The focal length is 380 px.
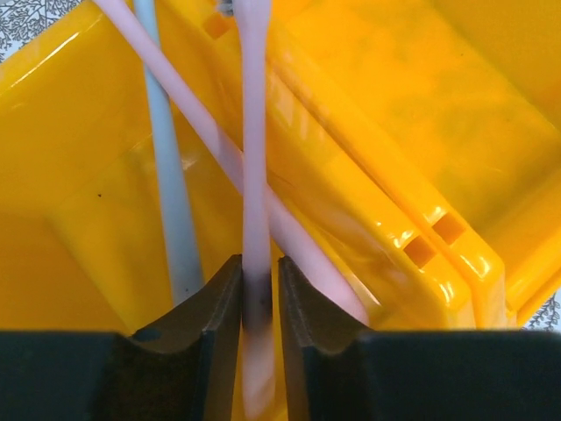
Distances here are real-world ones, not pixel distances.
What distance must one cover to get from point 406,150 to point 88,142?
14.5 cm

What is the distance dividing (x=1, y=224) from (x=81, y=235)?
0.04 m

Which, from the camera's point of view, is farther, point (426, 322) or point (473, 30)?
point (473, 30)

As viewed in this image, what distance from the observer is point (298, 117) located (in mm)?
108

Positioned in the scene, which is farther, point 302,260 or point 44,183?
point 44,183

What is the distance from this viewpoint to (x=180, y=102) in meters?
0.12

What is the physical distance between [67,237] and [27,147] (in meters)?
0.06

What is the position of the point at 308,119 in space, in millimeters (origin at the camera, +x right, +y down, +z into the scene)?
(8, -26, 108)

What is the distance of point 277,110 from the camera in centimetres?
10.9

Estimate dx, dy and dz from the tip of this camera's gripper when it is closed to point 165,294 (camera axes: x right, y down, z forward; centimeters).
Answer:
(-4.7, 1.9, 2.6)

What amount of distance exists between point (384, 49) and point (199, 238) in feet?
0.43

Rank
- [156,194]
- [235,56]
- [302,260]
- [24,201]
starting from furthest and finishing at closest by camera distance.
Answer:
[156,194] → [24,201] → [302,260] → [235,56]

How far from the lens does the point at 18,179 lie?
5.64 inches

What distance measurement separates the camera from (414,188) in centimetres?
10.2

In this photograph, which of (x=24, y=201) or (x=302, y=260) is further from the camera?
(x=24, y=201)

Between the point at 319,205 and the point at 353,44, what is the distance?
10.8 cm

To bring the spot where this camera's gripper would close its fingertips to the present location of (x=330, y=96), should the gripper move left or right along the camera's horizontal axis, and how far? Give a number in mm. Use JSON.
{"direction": "right", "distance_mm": 21}

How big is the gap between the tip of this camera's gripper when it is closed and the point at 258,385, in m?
0.04

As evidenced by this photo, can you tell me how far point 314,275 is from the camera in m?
0.13

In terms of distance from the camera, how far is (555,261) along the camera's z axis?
0.442 feet

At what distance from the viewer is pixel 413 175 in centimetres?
10.3

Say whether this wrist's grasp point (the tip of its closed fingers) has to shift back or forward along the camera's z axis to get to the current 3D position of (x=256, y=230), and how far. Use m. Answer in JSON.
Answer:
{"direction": "back", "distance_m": 0.029}

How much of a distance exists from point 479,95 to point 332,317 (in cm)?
15.4

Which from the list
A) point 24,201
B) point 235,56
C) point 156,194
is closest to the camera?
point 235,56

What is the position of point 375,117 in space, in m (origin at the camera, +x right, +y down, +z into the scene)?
(0.046, -0.045, 0.185)

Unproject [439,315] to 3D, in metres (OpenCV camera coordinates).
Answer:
(0.043, 0.029, 0.104)

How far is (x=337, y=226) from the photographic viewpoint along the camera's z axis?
0.12 metres
